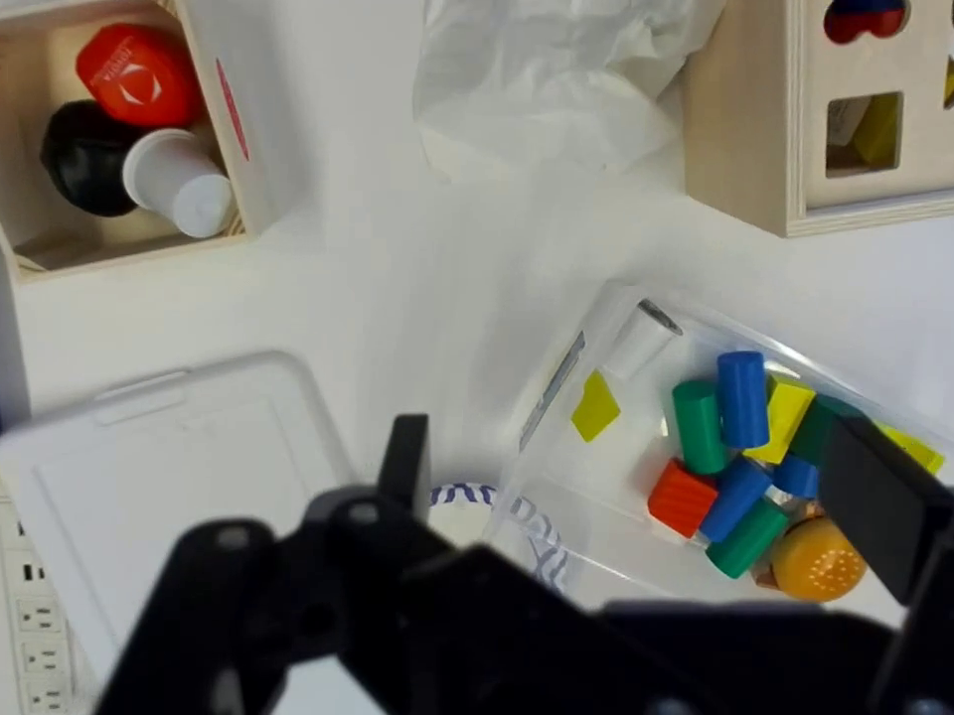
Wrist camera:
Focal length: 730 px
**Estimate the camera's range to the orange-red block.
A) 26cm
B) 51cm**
B)

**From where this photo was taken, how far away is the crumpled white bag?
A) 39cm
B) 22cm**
A)

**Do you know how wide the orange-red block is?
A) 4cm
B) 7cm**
A)

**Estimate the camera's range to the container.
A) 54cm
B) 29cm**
A)

